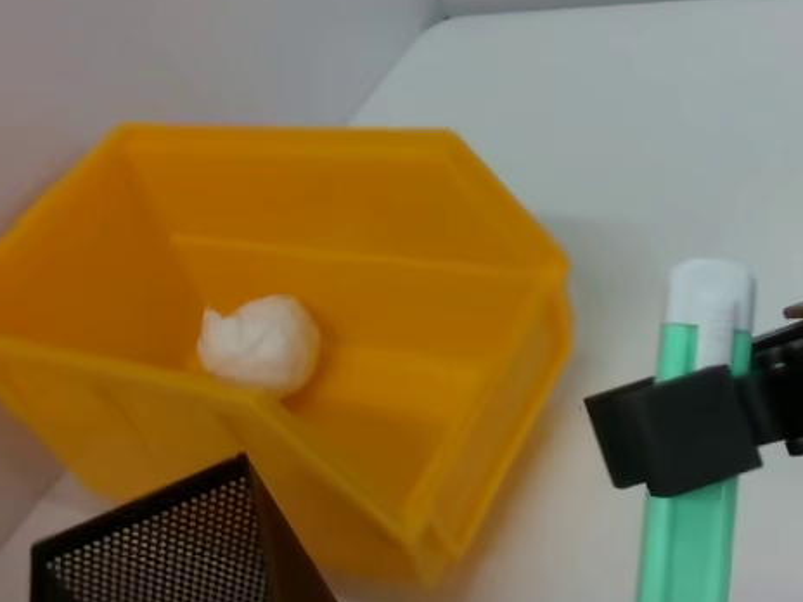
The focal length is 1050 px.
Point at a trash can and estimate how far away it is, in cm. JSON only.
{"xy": [405, 410], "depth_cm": 47.0}
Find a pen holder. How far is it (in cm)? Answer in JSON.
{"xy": [179, 601], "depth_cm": 33.6}
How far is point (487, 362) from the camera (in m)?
0.460
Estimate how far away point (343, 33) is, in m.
0.665
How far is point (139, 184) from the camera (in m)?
0.498
